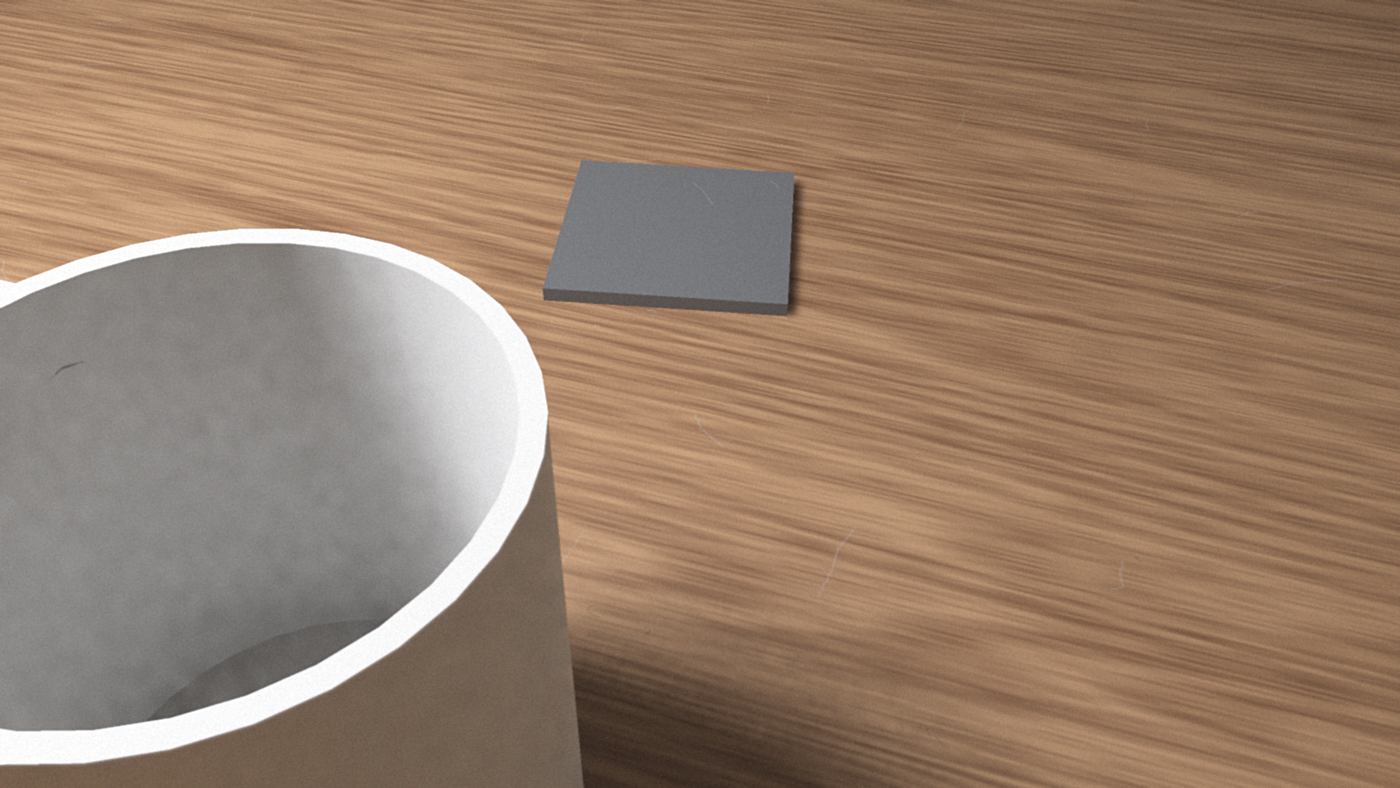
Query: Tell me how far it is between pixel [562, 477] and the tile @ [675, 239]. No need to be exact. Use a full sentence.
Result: The estimated distance from the tile @ [675, 239] to pixel [562, 477] is 3 inches.
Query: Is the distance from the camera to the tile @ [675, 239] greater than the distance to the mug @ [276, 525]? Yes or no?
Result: yes
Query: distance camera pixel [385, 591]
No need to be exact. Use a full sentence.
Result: Pixel [385, 591] is at a depth of 8 inches.
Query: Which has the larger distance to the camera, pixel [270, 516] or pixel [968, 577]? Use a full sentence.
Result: Of the two, pixel [270, 516] and pixel [968, 577], the farther is pixel [968, 577].
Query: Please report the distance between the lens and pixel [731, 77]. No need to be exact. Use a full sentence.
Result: Pixel [731, 77] has a depth from the camera of 14 inches.
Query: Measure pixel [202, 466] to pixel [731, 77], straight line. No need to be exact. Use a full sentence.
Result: Pixel [202, 466] and pixel [731, 77] are 9 inches apart.
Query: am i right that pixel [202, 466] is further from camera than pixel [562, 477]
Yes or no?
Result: no
